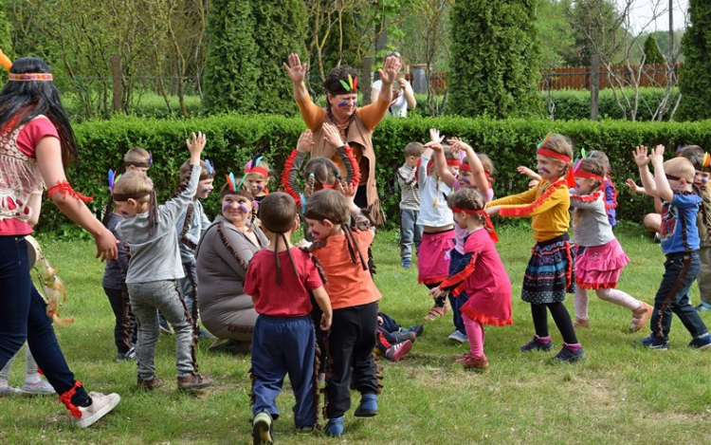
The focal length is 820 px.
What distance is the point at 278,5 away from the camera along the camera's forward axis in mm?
13875

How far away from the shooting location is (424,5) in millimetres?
18609

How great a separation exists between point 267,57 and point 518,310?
24.6 ft

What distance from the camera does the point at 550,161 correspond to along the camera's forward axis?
20.9 feet

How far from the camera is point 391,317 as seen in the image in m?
7.66

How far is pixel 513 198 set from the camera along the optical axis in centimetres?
689

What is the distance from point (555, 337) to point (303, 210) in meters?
3.14

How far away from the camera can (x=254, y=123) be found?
12078mm

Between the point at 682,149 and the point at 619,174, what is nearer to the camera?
the point at 682,149

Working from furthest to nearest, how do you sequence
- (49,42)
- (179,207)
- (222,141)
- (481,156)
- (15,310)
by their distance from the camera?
(49,42)
(222,141)
(481,156)
(179,207)
(15,310)

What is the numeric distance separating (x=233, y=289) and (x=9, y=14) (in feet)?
45.9

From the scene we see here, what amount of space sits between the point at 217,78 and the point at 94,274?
5157 mm

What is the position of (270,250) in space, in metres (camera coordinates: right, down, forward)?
(-0.48, 0.16, 4.70)

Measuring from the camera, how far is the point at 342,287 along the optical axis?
4887 millimetres

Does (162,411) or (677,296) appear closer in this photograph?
(162,411)

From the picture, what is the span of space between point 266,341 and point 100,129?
7867mm

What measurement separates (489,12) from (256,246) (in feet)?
28.1

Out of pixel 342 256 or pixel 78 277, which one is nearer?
pixel 342 256

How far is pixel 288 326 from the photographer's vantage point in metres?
4.64

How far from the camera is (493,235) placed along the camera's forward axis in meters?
6.47

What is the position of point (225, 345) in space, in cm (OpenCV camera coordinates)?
(-107, 101, 678)

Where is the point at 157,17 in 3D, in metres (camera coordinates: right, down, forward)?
(-3.92, -4.06, 16.36)

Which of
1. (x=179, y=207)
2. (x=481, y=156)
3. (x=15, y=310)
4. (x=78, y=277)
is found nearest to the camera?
(x=15, y=310)
